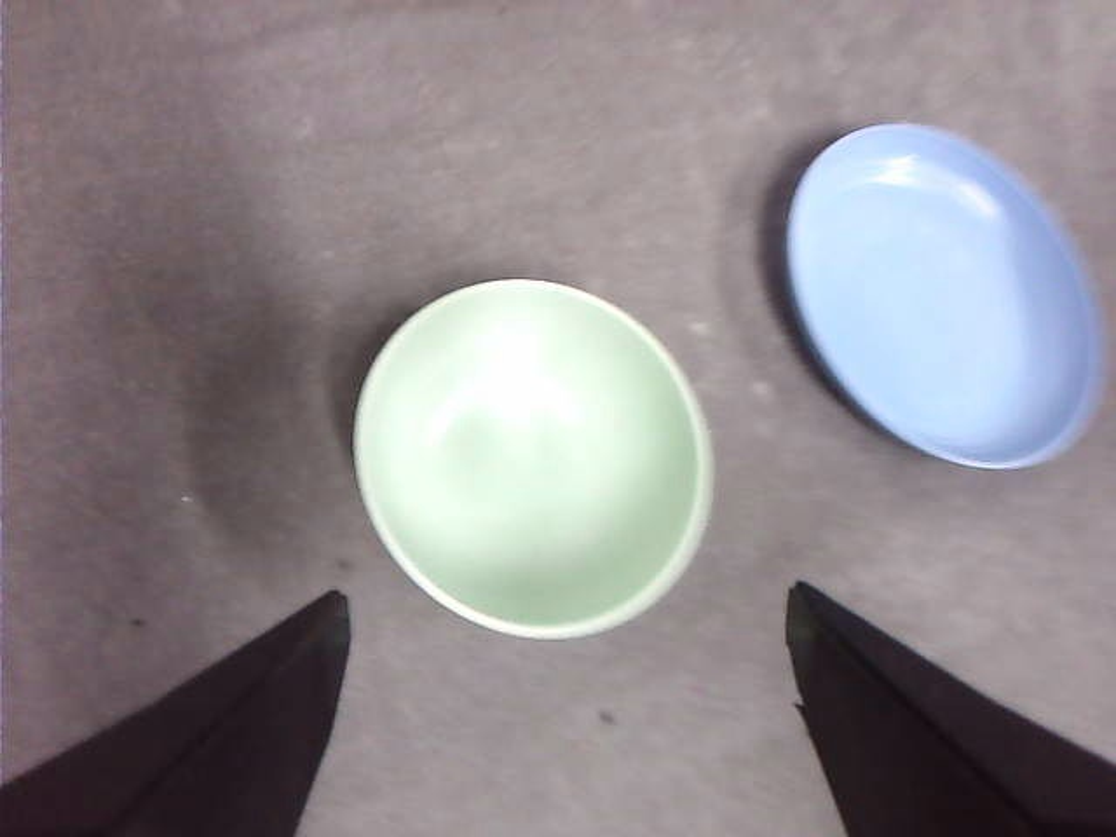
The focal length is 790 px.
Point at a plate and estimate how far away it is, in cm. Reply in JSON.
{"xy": [942, 293], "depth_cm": 45.0}
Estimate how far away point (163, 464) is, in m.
0.31
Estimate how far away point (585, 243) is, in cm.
39.3
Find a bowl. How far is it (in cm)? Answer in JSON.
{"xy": [530, 455], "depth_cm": 34.4}
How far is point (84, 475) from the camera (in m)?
0.30
